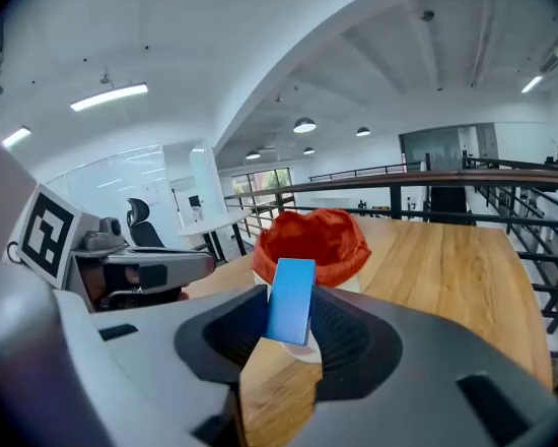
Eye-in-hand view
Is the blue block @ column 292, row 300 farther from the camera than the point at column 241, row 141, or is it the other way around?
It would be the point at column 241, row 141.
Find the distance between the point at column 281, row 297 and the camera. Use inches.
The point at column 281, row 297 sits about 4.2 in away.
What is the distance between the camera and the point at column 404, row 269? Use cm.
Estimated at 38.1 cm.
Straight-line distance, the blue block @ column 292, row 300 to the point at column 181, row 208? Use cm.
Roughly 654.2 cm.
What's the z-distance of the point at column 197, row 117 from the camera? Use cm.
I'd estimate 282.8 cm.
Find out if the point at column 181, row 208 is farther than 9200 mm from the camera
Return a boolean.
false
